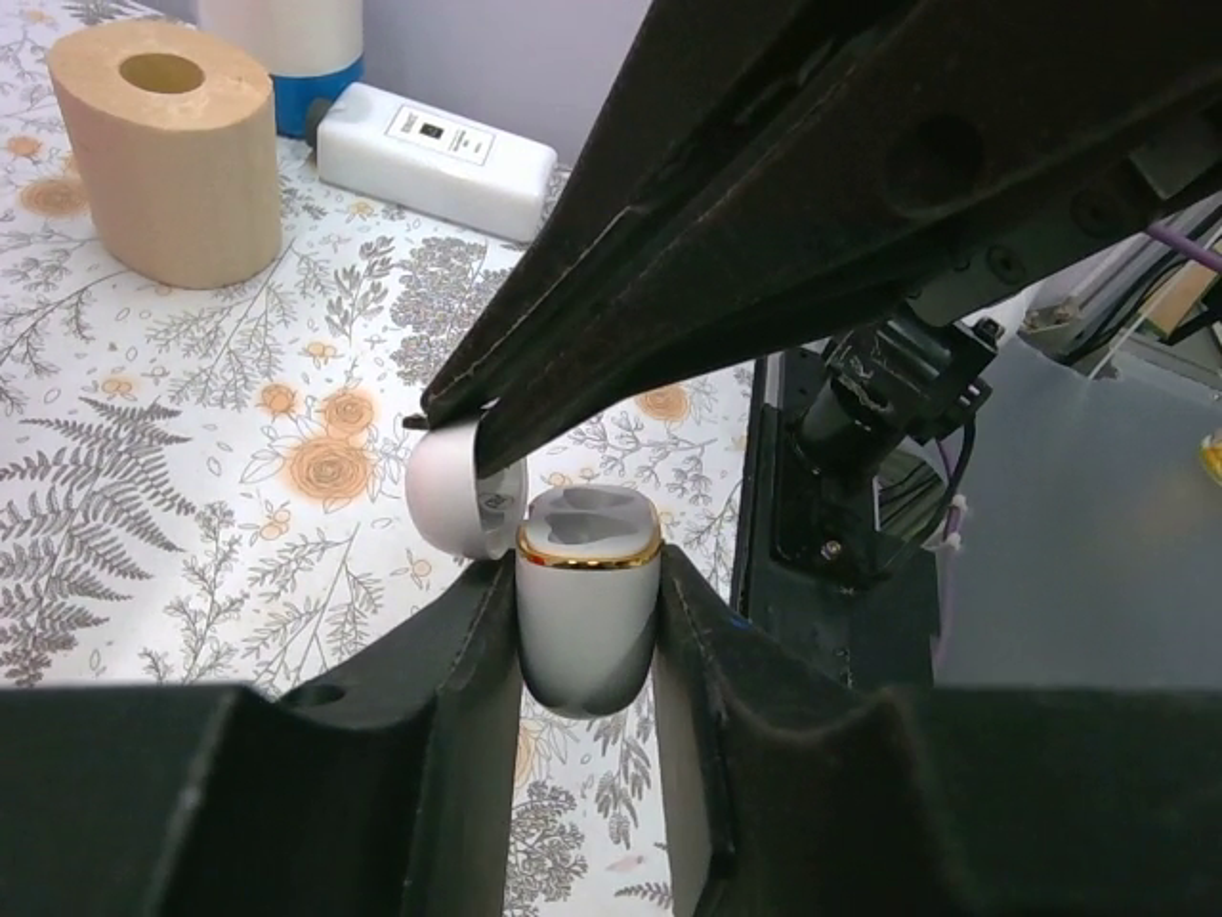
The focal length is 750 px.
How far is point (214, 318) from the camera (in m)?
0.45
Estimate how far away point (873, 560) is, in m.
0.47
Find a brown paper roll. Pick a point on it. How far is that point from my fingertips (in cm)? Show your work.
Where the fingertips would meet: at (589, 556), depth ~ 14.9 cm
Brown paper roll: at (167, 106), depth ~ 38.2 cm
Forward = object depth - fingertip depth = 38.2 - 14.9 = 23.3 cm
Right of the fingertips ~ -22.0 cm
Down from the fingertips ~ -20.4 cm
Distance = sqrt(forward**2 + right**2 + down**2) = sqrt(23.3**2 + (-22.0)**2 + (-20.4)**2) = 38.0 cm
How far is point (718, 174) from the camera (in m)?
0.08
